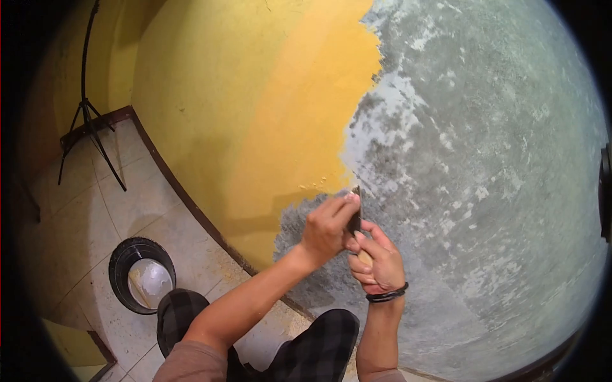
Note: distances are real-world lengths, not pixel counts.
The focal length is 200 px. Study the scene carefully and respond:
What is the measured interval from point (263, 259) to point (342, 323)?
341 mm

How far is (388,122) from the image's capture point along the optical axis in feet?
0.928

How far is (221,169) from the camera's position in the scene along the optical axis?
1.766ft

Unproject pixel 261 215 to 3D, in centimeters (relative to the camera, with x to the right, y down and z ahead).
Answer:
(-14.4, 6.3, 52.7)

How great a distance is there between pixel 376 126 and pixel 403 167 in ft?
0.268

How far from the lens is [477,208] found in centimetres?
26.0

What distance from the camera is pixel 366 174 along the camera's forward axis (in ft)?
1.122

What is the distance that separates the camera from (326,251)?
317mm

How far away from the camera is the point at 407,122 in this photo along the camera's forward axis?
0.881 feet

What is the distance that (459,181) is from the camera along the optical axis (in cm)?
26.3

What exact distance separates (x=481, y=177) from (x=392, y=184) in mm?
168

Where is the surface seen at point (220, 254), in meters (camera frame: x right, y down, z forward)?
(-0.401, 0.269, 0.747)

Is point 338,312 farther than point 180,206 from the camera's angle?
No

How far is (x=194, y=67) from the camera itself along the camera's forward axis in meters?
0.421

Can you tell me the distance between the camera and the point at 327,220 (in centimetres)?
30.3

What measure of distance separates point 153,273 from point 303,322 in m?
0.643

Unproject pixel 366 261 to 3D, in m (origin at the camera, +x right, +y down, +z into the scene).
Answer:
(0.082, 0.108, 0.282)

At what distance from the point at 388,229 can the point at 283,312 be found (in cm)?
62.6

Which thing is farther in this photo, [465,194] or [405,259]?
[405,259]

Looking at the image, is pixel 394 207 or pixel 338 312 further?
pixel 338 312

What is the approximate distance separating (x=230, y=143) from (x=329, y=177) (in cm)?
28.5

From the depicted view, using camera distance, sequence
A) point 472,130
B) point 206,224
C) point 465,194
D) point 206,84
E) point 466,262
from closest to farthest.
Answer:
1. point 472,130
2. point 465,194
3. point 466,262
4. point 206,84
5. point 206,224

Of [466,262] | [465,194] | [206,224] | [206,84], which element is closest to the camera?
[465,194]
